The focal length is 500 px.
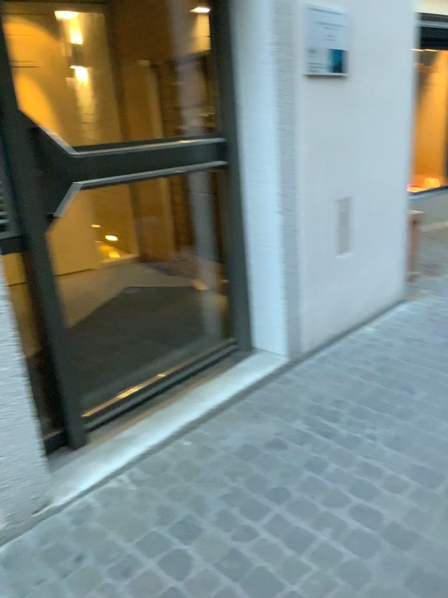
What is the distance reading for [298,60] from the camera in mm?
2275

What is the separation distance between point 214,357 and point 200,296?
43.6 inches

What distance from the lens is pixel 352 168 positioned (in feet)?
9.22

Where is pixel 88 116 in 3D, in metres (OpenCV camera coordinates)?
(-1.23, -1.61, 4.57)

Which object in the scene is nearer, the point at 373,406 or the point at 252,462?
the point at 252,462

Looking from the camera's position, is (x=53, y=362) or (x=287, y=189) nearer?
(x=53, y=362)

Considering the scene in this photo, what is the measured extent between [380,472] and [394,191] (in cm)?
198

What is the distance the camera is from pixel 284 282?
2492 millimetres

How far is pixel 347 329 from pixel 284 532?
1687 millimetres

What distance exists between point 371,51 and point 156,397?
2.18 metres

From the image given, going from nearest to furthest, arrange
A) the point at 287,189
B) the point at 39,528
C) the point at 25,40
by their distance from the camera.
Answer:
the point at 39,528 < the point at 287,189 < the point at 25,40

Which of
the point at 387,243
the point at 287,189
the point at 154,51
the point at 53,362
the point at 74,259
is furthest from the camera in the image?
the point at 74,259

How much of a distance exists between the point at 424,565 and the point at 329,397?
3.10ft

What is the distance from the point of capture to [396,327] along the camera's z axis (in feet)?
10.2

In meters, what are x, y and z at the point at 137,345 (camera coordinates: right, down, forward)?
(-0.51, 0.32, 2.97)

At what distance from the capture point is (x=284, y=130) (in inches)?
90.6

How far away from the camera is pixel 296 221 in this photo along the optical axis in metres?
2.48

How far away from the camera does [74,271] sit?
462 cm

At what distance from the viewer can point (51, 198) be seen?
1.77 meters

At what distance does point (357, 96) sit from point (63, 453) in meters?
2.32

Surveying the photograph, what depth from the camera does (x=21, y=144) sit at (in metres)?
1.63

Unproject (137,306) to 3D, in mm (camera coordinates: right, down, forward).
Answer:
(-627, 100, 3654)

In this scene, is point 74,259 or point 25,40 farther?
point 74,259
